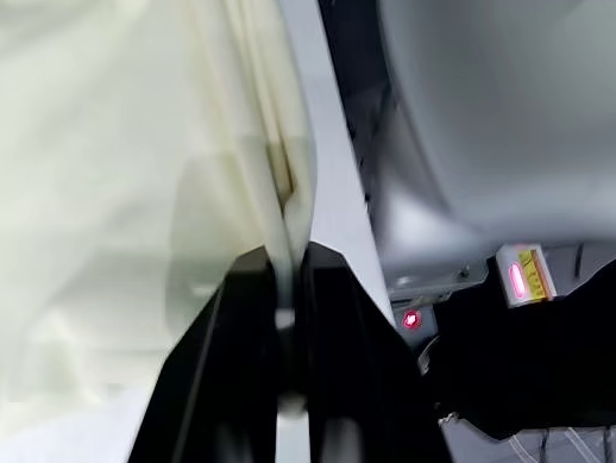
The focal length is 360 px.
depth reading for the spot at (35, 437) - 11.2 cm.
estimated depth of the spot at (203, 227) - 10.8 cm.
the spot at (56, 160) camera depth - 12.3 cm.
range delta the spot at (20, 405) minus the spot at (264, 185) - 2.4 cm.
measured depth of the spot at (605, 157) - 8.5 cm.
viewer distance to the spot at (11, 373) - 11.2 cm.
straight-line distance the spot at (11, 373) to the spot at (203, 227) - 7.5 cm.
